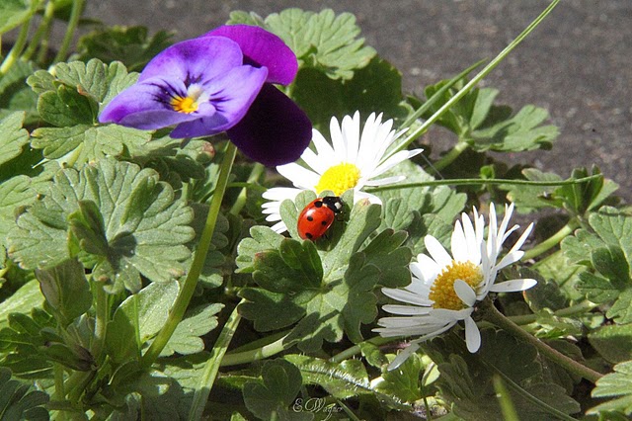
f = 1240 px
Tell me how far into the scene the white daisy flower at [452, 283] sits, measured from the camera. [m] 0.18 m
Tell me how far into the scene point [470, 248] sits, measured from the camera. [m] 0.19 m
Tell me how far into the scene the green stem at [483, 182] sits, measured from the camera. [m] 0.19 m
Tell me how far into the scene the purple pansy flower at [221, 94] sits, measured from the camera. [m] 0.17 m
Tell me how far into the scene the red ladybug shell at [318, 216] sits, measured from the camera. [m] 0.17 m
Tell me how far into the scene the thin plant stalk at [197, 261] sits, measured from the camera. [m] 0.17 m
